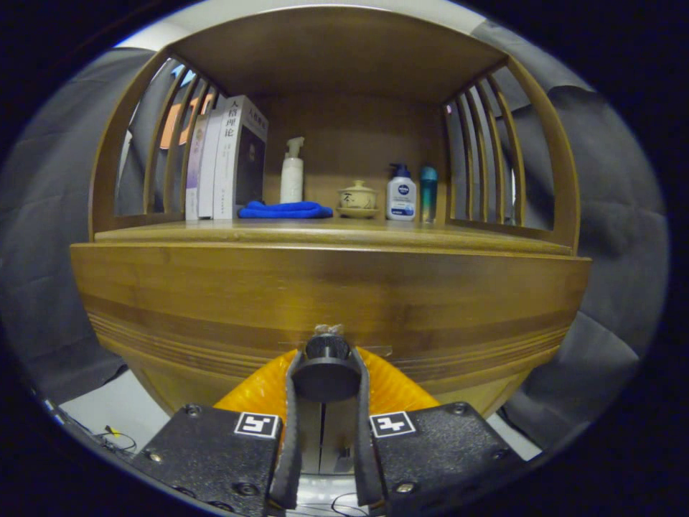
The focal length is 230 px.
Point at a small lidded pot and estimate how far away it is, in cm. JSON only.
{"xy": [357, 197], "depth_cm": 42.2}
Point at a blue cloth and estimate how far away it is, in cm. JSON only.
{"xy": [284, 210], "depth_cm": 36.1}
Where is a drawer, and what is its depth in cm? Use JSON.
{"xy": [324, 316], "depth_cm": 14.6}
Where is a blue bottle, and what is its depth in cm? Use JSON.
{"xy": [429, 188], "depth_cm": 46.4}
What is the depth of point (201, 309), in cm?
14.8
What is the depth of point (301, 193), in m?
0.46
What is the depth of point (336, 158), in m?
0.47
